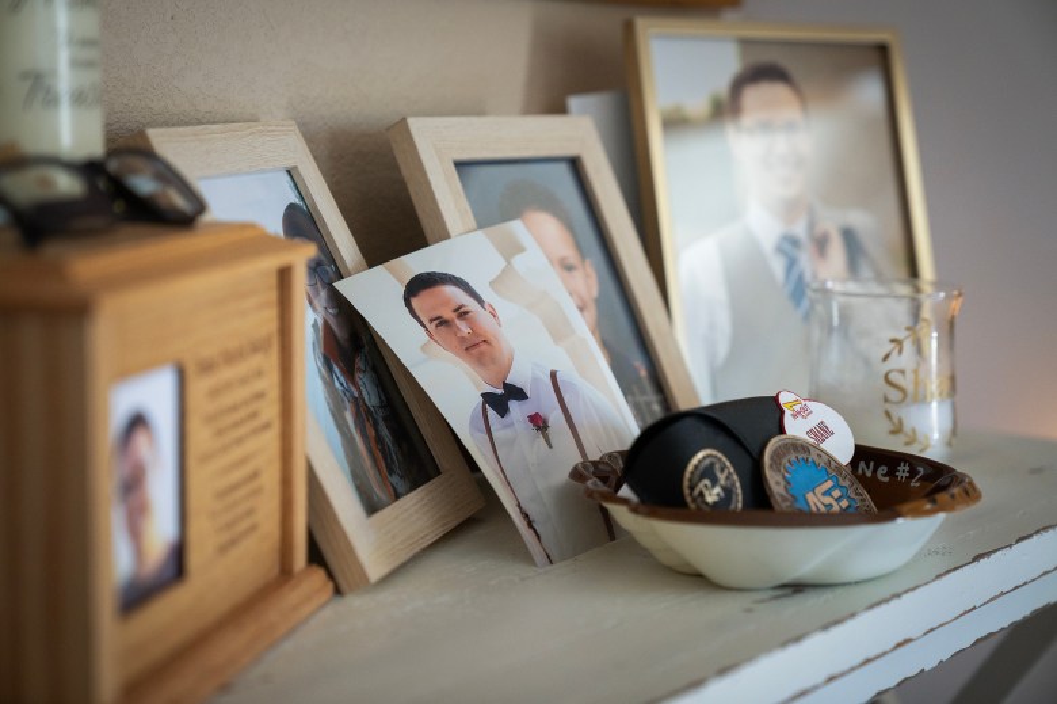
* **the glass candle holder @ (888, 360) aperture needed:** 7.5 cm
* **larger camera distance the glass candle holder @ (888, 360) or the white ceramic bowl @ (790, 531):** the glass candle holder
* **approx. length of the challenge coin @ (811, 479):** 5.0 cm
* **the white ceramic bowl @ (790, 531) real-world length:** 15.1 cm
